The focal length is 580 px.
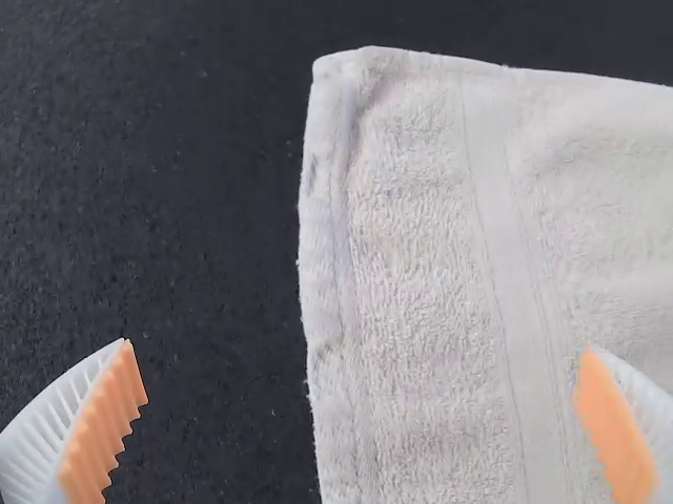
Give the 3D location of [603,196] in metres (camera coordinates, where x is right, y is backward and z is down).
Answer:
(0.103, -0.228, -0.028)

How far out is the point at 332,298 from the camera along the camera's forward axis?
20.1 cm

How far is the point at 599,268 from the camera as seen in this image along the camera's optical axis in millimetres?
214

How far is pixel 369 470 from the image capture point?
17.9cm

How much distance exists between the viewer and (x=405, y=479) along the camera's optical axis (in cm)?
17.8

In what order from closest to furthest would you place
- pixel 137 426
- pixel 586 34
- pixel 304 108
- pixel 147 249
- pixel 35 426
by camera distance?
pixel 35 426 → pixel 137 426 → pixel 147 249 → pixel 304 108 → pixel 586 34

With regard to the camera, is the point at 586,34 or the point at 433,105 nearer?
the point at 433,105

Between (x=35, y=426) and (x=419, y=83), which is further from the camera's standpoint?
(x=419, y=83)

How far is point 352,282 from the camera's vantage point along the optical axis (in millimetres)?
204

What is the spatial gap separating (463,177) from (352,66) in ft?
0.228

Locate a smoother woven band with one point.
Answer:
(504, 210)

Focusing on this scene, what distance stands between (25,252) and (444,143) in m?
0.178

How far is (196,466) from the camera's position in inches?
6.88

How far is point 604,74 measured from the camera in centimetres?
26.0

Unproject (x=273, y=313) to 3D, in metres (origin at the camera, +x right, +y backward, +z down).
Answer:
(-0.031, -0.198, 0.018)

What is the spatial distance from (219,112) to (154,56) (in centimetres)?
5.2

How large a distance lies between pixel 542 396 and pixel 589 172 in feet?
0.332

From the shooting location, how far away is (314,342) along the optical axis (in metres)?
0.195
